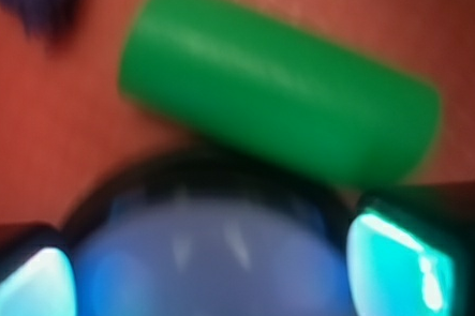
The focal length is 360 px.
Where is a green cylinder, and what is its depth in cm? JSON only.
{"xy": [278, 100], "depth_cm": 7.0}
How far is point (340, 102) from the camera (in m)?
0.07
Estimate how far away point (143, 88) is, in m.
0.07
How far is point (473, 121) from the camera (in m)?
0.10
